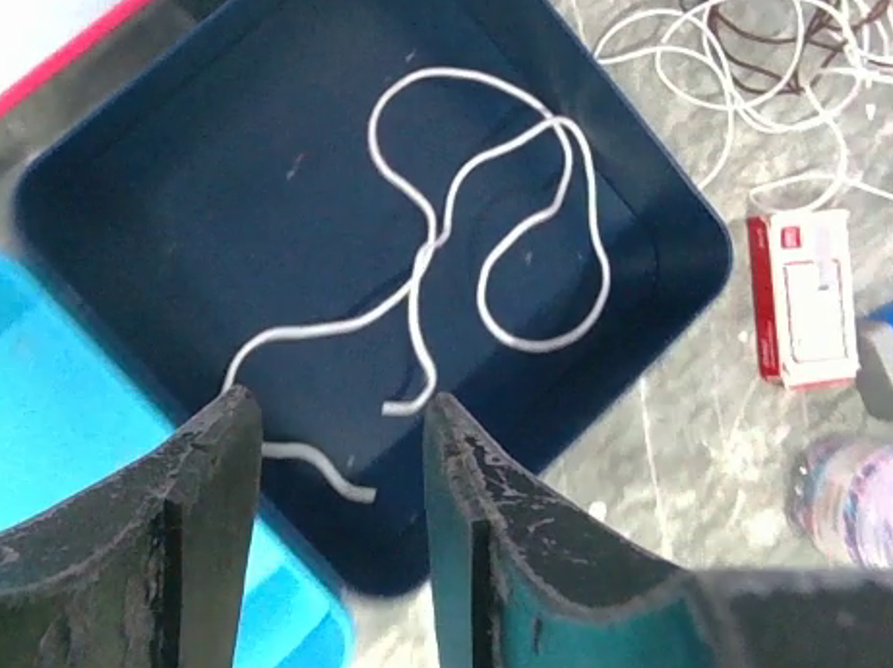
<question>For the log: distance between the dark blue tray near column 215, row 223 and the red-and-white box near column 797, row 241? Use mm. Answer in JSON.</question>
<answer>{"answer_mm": 237}</answer>
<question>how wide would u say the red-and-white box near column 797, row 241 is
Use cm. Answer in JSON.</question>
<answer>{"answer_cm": 4.0}</answer>
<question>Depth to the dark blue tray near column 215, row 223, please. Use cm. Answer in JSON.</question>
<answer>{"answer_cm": 31.7}</answer>
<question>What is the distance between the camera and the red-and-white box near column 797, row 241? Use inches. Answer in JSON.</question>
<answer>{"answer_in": 13.6}</answer>
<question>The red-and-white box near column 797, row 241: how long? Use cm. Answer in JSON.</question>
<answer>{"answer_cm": 7.1}</answer>
